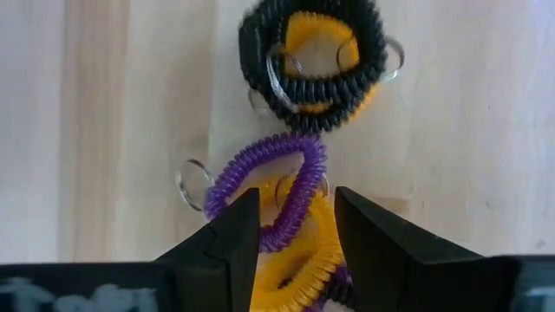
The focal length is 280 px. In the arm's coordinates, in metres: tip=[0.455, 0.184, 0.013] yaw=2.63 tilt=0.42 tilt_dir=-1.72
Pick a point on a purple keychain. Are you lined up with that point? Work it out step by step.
Purple keychain: pixel (277, 187)
Where the gripper would land: (303, 203)
Gap right in the picture ≈ -0.011 m
Gap up in the picture ≈ 0.005 m
Picture right, in the arm's axes = (cos(yaw), sin(yaw)) = (cos(2.63), sin(2.63)) = (-0.872, 0.490)
Picture up, in the arm's axes = (-sin(yaw), cos(yaw)) = (-0.490, -0.872)
Move = gap right × picture right + gap up × picture up = -0.011 × (-0.872, 0.490) + 0.005 × (-0.490, -0.872) = (0.007, -0.010) m
New position = tip + move = (0.455, 0.184) + (0.007, -0.010) = (0.462, 0.174) m
Length of the move = √(0.007² + (-0.010)²) = 0.012 m
Lined up (within 0.02 m)? 0.012 < 0.02, so yes
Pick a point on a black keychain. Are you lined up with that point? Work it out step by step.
Black keychain: pixel (316, 82)
Where the gripper would land: (303, 203)
Gap right in the picture ≈ 0.006 m
Gap up in the picture ≈ 0.042 m
Picture right, in the arm's axes = (cos(yaw), sin(yaw)) = (cos(2.63), sin(2.63)) = (-0.872, 0.490)
Picture up, in the arm's axes = (-sin(yaw), cos(yaw)) = (-0.490, -0.872)
Move = gap right × picture right + gap up × picture up = 0.006 × (-0.872, 0.490) + 0.042 × (-0.490, -0.872) = (-0.026, -0.034) m
New position = tip + move = (0.455, 0.184) + (-0.026, -0.034) = (0.429, 0.150) m
Length of the move = √((-0.026)² + (-0.034)²) = 0.043 m
Lined up (within 0.02 m)? 0.043 ≥ 0.02, so no
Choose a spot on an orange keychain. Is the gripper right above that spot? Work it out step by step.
Orange keychain: pixel (298, 255)
Where the gripper would land: (303, 203)
Gap right in the picture ≈ -0.003 m
Gap up in the picture ≈ -0.022 m
Picture right, in the arm's axes = (cos(yaw), sin(yaw)) = (cos(2.63), sin(2.63)) = (-0.872, 0.490)
Picture up, in the arm's axes = (-sin(yaw), cos(yaw)) = (-0.490, -0.872)
Move = gap right × picture right + gap up × picture up = -0.003 × (-0.872, 0.490) + (-0.022) × (-0.490, -0.872) = (0.013, 0.018) m
New position = tip + move = (0.455, 0.184) + (0.013, 0.018) = (0.468, 0.202) m
Length of the move = √(0.013² + 0.018²) = 0.022 m
Lined up (within 0.02 m)? 0.022 ≥ 0.02, so no
